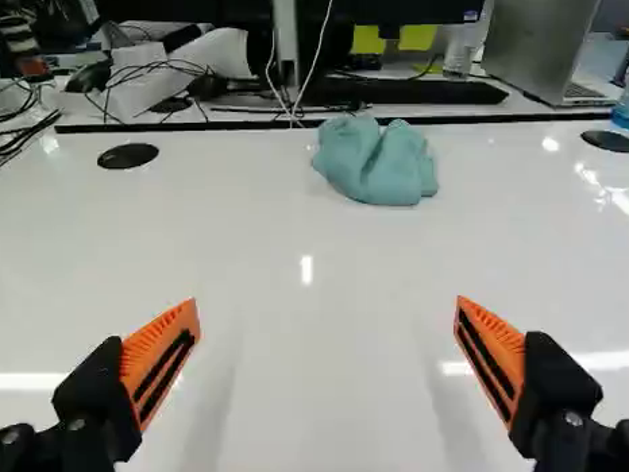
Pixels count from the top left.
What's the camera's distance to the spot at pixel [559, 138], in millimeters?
It's 567mm away.
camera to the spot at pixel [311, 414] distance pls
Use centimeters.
21.9cm, roughly.
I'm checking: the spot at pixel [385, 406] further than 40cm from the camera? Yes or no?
no
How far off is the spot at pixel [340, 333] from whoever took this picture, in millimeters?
It's roughly 268mm from the lens.
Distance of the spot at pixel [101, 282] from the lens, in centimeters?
It's 31.2cm away.
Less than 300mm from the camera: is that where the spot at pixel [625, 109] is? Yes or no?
no
